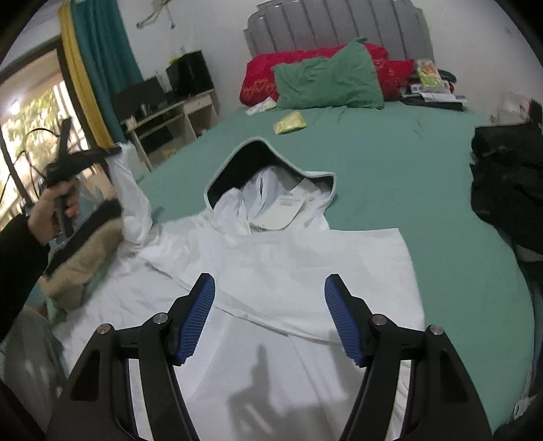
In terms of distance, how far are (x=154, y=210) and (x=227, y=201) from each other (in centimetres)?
25.8

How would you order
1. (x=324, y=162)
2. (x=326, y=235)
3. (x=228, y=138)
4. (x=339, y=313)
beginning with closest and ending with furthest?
(x=339, y=313) → (x=326, y=235) → (x=324, y=162) → (x=228, y=138)

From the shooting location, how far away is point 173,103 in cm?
139.0

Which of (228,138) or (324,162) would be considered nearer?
(324,162)

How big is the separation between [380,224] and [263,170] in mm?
243

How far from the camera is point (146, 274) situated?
1.003 feet

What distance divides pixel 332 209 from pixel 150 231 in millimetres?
366

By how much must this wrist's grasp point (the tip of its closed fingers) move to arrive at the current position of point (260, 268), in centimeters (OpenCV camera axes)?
(-1.3, 1.8, 12.8)

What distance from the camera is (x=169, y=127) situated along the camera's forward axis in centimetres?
169.4

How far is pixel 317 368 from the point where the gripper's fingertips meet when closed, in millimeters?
104

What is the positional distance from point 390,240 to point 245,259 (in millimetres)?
190

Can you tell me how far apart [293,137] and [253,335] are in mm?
567

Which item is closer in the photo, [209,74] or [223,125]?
[223,125]

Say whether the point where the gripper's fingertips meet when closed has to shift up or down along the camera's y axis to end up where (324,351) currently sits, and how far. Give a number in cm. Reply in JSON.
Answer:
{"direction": "down", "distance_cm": 8.1}

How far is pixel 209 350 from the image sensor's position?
191mm

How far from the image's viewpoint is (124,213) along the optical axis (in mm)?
354

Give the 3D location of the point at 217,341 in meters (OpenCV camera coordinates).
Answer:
(-0.058, 0.129, 0.199)

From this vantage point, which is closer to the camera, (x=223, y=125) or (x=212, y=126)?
(x=223, y=125)

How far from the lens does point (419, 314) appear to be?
0.494 ft

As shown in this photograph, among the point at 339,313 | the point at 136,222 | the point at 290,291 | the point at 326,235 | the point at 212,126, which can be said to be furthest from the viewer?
the point at 212,126

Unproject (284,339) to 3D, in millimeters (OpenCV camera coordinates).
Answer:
(14, 115, 185)

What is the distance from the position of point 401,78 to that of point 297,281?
1116mm

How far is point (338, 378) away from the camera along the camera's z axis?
0.452 feet

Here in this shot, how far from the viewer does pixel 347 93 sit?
74.1 centimetres

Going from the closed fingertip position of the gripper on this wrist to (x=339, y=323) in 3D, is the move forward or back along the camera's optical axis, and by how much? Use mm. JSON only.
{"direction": "back", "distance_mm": 47}

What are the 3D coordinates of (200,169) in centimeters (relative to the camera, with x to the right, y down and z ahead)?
(-21.8, -17.3, 61.3)

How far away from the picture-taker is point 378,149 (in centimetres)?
42.6
